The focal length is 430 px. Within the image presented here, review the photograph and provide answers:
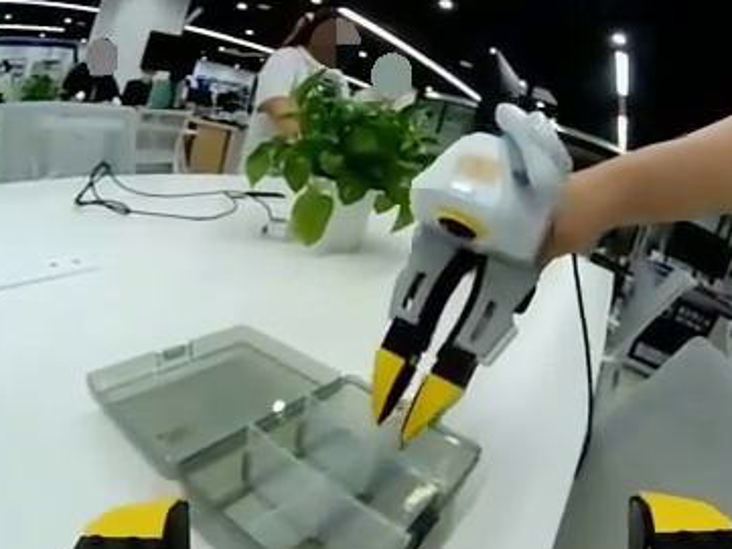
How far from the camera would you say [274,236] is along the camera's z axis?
0.783 m

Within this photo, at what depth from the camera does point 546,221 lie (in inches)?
8.53

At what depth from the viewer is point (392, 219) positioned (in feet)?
4.003

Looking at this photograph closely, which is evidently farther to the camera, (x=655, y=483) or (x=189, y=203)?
(x=189, y=203)

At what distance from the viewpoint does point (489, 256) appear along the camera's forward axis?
0.824 ft

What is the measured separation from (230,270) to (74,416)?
34.4 cm

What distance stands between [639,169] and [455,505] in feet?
0.888

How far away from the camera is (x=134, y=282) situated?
46.3 cm

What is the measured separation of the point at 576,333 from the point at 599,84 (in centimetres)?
485.9

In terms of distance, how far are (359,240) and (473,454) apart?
0.596m

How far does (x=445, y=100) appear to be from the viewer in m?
4.919

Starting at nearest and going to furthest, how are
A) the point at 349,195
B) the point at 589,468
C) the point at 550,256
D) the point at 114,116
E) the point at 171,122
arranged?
the point at 550,256, the point at 589,468, the point at 349,195, the point at 114,116, the point at 171,122

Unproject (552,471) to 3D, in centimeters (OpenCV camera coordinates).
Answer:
(16.1, 17.0, 31.7)

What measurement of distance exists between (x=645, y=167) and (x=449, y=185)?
15.8 cm

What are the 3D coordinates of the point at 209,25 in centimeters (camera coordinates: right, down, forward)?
(-203.1, -319.3, 451.5)

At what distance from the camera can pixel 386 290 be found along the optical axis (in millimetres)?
654

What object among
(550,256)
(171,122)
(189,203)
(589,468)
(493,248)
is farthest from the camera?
(171,122)

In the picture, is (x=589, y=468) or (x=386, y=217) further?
(x=386, y=217)

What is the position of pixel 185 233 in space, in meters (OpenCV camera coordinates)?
(-0.303, -0.072, 0.672)

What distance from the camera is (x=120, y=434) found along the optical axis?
9.65 inches

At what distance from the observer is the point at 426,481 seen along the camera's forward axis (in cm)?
27.8

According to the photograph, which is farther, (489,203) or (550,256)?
(550,256)

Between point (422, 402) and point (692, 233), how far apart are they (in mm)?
3407
